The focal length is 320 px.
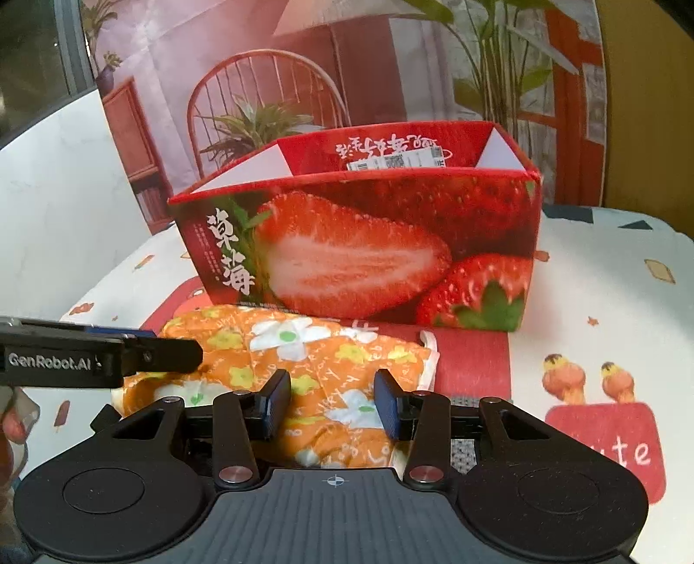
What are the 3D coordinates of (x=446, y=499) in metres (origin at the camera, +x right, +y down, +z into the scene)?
(0.021, 0.037, 0.050)

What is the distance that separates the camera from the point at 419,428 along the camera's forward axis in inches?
2.90

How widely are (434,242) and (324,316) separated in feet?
0.405

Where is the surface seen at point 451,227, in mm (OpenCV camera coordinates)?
(76, -47, 192)

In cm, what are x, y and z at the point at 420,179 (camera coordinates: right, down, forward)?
(5.3, -7.3, 17.9)

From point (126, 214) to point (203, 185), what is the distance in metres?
0.945

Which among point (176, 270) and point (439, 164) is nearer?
point (439, 164)

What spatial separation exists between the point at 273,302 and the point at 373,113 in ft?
1.421

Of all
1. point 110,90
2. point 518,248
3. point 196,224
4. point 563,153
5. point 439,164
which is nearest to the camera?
point 518,248

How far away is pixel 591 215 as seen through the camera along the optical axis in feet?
1.135

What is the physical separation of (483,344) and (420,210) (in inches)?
4.42

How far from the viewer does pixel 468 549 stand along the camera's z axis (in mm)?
36

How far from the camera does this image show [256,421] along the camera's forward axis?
0.090 metres

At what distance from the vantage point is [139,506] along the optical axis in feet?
0.135

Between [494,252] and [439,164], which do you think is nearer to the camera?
[494,252]

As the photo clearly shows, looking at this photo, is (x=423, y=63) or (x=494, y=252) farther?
(x=423, y=63)

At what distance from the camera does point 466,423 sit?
0.083 meters

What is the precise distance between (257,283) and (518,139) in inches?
19.85

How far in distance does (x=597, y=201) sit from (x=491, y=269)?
1.598 feet

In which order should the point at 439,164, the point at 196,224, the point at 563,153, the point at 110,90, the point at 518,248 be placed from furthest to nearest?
the point at 110,90
the point at 563,153
the point at 439,164
the point at 196,224
the point at 518,248

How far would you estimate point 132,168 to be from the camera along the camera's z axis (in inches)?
30.90

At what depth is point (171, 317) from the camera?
34.4 cm

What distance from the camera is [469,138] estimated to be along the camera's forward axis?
1.079 ft
